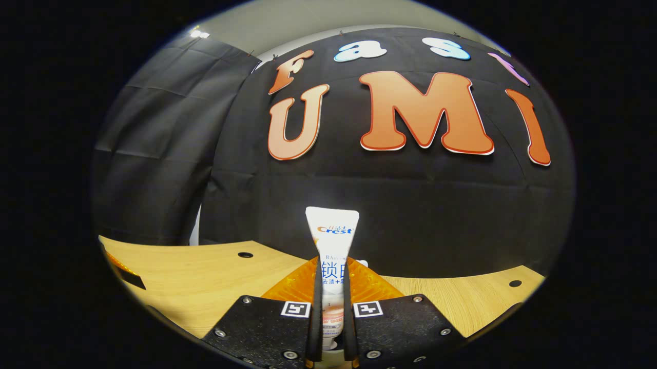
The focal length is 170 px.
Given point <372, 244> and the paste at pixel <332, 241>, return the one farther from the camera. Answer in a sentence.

Checking point <372, 244> against the paste at pixel <332, 241>, the farther from the camera turns out to be point <372, 244>.

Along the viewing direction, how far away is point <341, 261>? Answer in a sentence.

From the viewpoint of this photo, point <341, 261> is 12.4 cm away.

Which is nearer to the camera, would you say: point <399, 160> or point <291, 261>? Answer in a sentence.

Of point <399, 160> and point <291, 261>, the shallower in depth is point <399, 160>.

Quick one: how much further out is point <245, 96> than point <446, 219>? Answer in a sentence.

The distance from the camera to point <245, 96> exceeds that to point <446, 219> by 33.5 cm.

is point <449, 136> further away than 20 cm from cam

Yep.

